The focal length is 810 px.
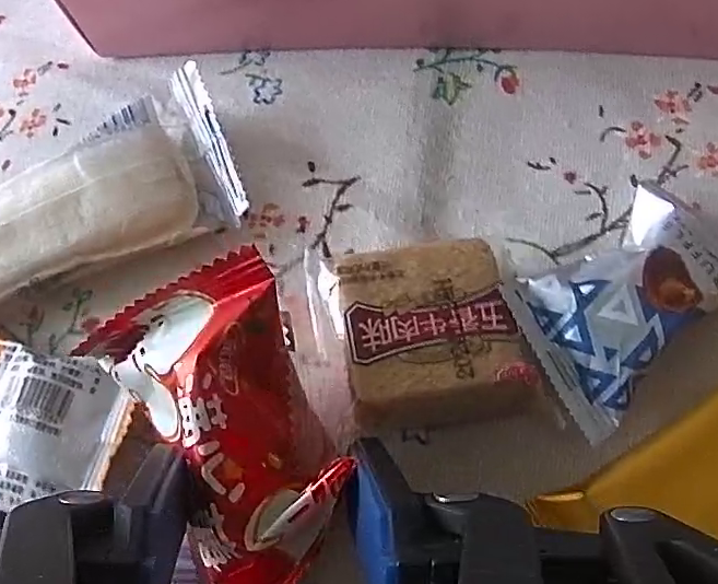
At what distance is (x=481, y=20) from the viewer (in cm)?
21.3

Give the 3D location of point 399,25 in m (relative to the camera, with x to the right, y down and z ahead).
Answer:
(0.012, -0.073, 0.218)

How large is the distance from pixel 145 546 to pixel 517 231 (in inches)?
5.20

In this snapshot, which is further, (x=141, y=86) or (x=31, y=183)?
(x=141, y=86)

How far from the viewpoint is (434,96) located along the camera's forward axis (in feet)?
0.72

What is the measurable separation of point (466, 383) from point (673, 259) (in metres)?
0.06

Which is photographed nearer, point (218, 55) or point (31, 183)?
point (31, 183)

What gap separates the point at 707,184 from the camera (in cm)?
19.6

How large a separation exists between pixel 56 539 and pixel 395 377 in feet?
0.31

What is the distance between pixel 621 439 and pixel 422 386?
49 millimetres

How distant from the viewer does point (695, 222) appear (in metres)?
0.18

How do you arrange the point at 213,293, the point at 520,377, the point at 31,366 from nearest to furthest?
the point at 213,293 < the point at 520,377 < the point at 31,366

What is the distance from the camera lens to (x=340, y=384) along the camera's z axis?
0.603ft

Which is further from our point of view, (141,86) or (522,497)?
(141,86)

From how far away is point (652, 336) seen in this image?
16.5cm

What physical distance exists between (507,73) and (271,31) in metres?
0.07

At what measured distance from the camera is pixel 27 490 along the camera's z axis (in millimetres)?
169

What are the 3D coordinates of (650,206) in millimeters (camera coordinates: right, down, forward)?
(70, -20, 185)

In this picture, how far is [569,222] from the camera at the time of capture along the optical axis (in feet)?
0.65

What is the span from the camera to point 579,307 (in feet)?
0.55

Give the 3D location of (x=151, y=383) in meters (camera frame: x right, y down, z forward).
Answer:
(-0.036, 0.016, 0.138)

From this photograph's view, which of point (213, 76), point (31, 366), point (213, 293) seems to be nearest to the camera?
point (213, 293)
